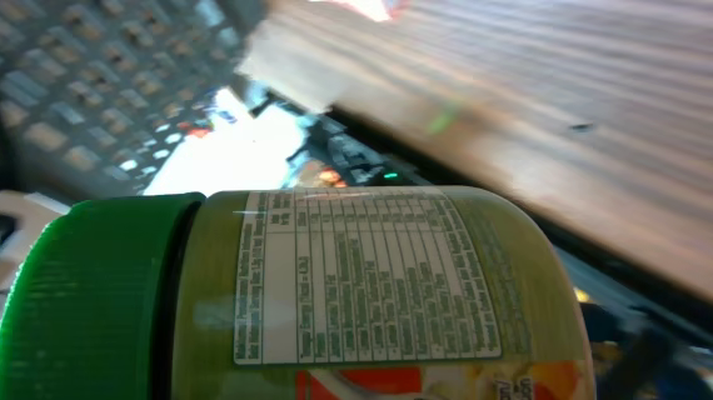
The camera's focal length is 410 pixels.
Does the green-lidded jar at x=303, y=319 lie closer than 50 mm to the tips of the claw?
Yes
